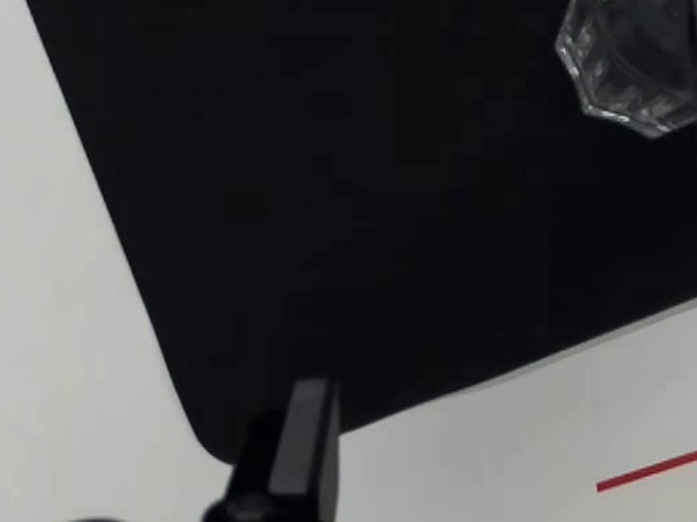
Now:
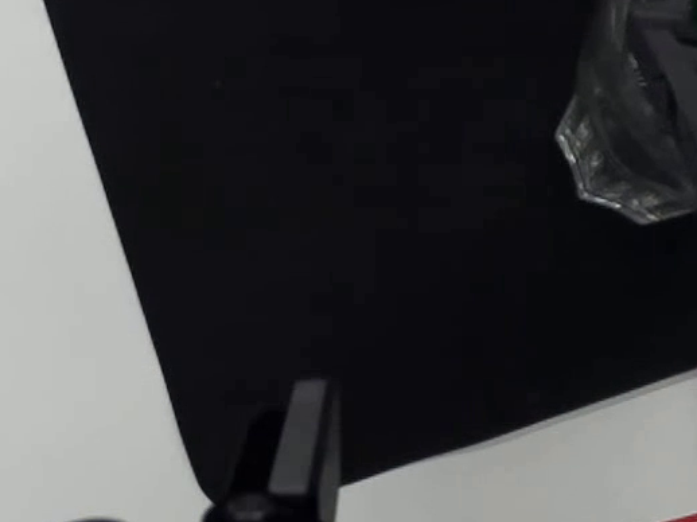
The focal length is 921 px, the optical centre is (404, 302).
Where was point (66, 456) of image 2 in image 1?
[54, 415]
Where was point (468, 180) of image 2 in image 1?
[464, 100]
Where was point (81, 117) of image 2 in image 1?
[45, 54]
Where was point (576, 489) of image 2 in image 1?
[593, 422]
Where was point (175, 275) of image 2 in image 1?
[156, 218]
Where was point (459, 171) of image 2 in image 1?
[453, 91]
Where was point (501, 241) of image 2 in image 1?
[501, 164]
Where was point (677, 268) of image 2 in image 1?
[692, 183]
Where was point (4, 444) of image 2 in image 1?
out of view
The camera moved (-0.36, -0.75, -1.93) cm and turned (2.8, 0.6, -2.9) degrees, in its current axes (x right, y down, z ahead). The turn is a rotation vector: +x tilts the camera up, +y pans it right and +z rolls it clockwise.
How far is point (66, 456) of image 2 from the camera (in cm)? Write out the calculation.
Match in image 1: (54, 415)
Lens distortion: small
Without the rotation = (54, 415) rotated by (-2.8, -0.6, 2.9) degrees = (34, 443)
Disparity in x = 34 - 66 = -32 px
Pixels from centre = 34 - 404 = -370 px
Depth = (focal length * move right - pixels from centre * move ahead) / disparity = (921 * (-0.36) - (-370) * (-1.93)) / (-32) = (-331.56 - 714.1) / (-32) = -1045.66 / (-32) = 32.7 cm
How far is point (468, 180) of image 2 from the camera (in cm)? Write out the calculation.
Match in image 1: (464, 100)
Lens distortion: small
Without the rotation = (464, 100) rotated by (-2.8, -0.6, 2.9) degrees = (463, 150)
Disparity in y = 150 - 180 = -30 px
Pixels from centre = 150 - 302 = -152 px
Depth = (focal length * move down - pixels from centre * move ahead) / disparity = (921 * (-0.75) - (-152) * (-1.93)) / (-30) = (-690.75 - 293.36) / (-30) = -984.11 / (-30) = 32.8 cm
